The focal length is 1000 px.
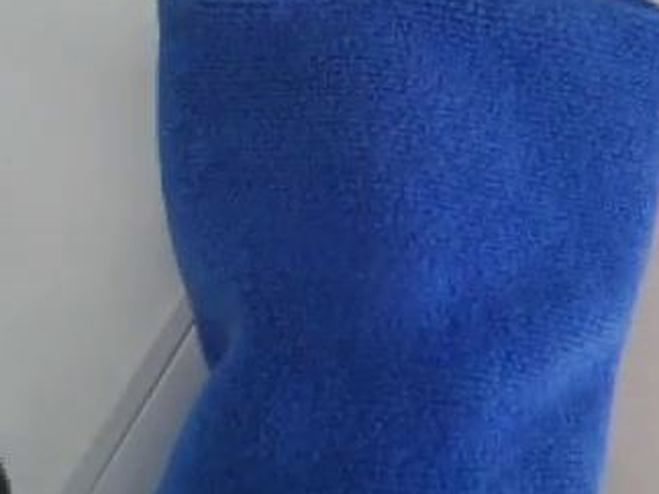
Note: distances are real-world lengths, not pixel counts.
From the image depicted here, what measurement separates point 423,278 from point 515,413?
24 millimetres

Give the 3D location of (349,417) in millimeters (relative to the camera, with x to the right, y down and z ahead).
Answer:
(3, 24, 141)

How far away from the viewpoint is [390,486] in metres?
0.141

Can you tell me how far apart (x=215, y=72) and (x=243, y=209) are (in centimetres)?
2.2

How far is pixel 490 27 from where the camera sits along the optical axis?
15.2cm

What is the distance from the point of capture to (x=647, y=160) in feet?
0.508

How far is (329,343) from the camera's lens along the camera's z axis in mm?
142

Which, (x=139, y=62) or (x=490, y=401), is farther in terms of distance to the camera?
(x=139, y=62)

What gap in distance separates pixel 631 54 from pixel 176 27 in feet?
0.232

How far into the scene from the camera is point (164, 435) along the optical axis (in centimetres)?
18.3

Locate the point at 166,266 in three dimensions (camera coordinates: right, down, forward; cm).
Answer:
(-3.0, 0.4, 18.4)

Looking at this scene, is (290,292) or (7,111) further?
(7,111)

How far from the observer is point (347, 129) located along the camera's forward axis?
0.489 ft

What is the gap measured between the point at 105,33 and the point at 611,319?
10.2 centimetres

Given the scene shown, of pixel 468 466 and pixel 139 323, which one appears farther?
pixel 139 323

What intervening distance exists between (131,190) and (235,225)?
4.0 cm

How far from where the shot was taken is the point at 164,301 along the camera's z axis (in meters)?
0.184

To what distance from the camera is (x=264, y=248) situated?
14.8 cm

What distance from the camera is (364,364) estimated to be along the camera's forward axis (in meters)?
0.142

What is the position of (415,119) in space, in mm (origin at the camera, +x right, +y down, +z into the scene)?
(13, -19, 150)

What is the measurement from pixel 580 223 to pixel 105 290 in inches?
3.36
